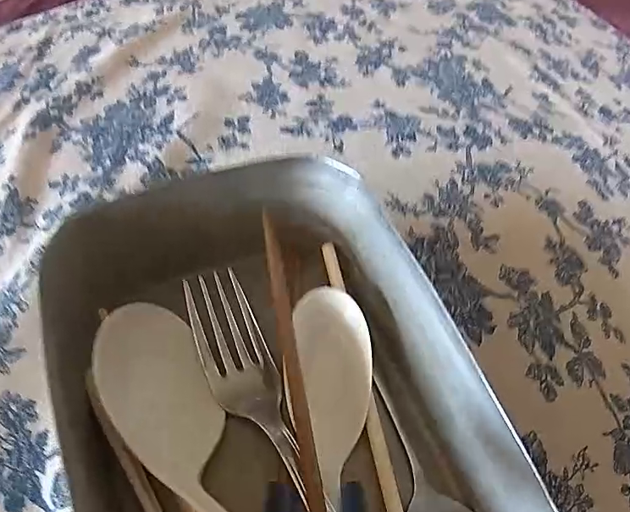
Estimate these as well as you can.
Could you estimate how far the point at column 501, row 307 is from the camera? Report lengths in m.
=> The point at column 501, row 307 sits about 0.230 m away.
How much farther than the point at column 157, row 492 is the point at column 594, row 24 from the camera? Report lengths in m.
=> About 0.370 m.
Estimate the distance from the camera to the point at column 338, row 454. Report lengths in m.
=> Around 0.173 m.
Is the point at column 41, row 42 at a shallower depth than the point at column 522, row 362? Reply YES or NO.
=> NO
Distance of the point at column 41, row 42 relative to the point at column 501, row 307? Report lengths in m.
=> roughly 0.443 m
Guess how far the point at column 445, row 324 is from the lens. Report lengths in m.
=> I'd say 0.157 m.
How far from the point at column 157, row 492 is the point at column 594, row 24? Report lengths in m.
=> I'd say 0.661 m.
